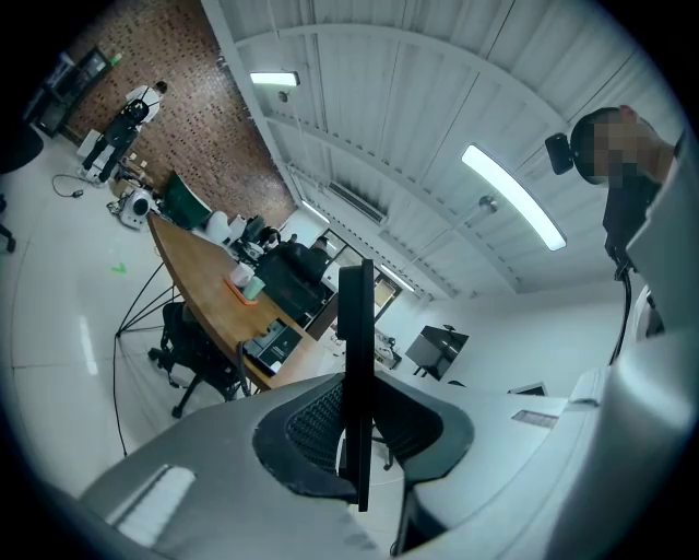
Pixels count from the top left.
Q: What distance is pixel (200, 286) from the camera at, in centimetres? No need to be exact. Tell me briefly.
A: Relative to the camera, pixel (200, 286) sits at a depth of 43 centimetres.
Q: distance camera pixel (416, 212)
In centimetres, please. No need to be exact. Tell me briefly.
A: The distance between the lens and pixel (416, 212) is 248 centimetres.
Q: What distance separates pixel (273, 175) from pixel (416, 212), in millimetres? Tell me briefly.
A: The segment joining pixel (273, 175) and pixel (416, 212) has a length of 3845 millimetres.
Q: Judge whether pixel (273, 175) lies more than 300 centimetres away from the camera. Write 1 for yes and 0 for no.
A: 1
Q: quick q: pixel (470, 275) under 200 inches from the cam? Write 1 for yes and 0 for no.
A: 1
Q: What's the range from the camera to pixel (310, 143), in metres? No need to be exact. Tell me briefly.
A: From the lens, pixel (310, 143) is about 2.62 metres away.
